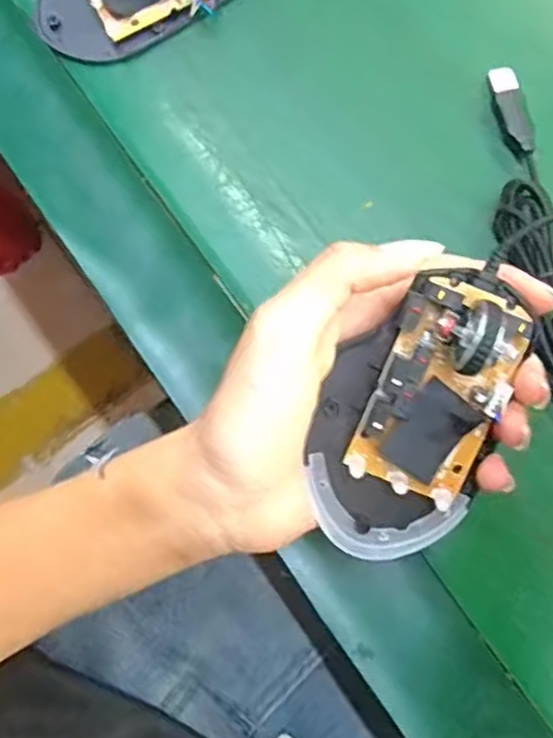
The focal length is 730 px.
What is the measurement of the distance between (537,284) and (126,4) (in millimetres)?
252

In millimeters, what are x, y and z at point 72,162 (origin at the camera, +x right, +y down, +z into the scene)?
(-100, -102, 354)

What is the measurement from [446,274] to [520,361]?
4.3cm

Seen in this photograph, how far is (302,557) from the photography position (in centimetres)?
32.6

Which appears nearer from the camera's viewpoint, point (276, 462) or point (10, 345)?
point (276, 462)

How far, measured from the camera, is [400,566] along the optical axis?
0.324 m

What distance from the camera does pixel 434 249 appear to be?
0.249 metres

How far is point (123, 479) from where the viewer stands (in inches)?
10.72

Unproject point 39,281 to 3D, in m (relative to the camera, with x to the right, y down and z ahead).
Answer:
(-0.360, -0.134, 1.112)

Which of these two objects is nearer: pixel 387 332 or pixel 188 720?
pixel 387 332

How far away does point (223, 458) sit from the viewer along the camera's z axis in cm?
24.9

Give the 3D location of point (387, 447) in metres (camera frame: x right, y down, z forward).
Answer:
(0.042, 0.029, 0.272)

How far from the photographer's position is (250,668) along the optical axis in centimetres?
38.8

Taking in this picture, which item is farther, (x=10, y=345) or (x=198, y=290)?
(x=10, y=345)

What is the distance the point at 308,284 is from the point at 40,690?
0.241 meters

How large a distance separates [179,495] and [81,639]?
140mm

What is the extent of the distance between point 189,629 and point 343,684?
3.49 inches

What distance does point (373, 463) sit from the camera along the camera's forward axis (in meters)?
0.273

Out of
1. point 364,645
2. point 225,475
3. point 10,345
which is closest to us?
point 225,475

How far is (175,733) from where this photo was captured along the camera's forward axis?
32.6 centimetres

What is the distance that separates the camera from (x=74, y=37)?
14.41 inches

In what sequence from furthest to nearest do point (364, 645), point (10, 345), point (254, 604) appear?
point (10, 345) > point (254, 604) > point (364, 645)

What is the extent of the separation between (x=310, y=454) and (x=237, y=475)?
0.038m
